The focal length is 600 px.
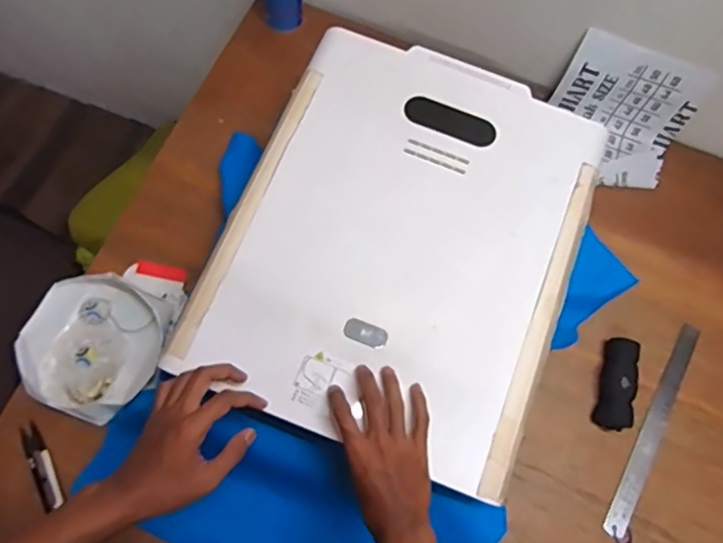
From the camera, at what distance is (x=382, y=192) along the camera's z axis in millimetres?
743

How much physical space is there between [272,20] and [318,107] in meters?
0.351

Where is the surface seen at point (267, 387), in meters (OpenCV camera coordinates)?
(-0.103, 0.127, 0.652)

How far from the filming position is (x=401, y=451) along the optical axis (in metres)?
0.609

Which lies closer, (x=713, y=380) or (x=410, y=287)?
(x=410, y=287)

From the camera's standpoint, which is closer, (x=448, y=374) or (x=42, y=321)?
(x=448, y=374)

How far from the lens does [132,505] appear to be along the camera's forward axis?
53.4 centimetres

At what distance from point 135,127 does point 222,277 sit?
4.314 ft

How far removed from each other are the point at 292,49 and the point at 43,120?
3.875ft

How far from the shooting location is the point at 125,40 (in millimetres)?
1921

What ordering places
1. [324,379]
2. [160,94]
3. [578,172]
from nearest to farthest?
[324,379]
[578,172]
[160,94]

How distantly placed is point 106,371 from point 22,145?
4.281ft

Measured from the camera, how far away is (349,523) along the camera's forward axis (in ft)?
2.403

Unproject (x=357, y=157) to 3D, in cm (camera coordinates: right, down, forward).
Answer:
(-0.6, -14.4, 74.8)

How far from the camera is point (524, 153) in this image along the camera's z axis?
761mm

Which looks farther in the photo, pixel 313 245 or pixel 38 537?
pixel 313 245

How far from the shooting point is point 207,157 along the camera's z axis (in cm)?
94.4

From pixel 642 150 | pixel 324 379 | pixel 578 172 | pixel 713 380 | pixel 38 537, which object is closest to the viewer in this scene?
pixel 38 537

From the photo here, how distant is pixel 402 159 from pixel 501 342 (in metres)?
0.258

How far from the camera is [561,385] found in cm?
84.7

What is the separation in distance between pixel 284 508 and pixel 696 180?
2.774ft

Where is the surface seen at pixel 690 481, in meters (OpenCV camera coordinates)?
(0.453, 0.289, 0.819)

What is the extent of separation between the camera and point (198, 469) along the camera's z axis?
56.7cm
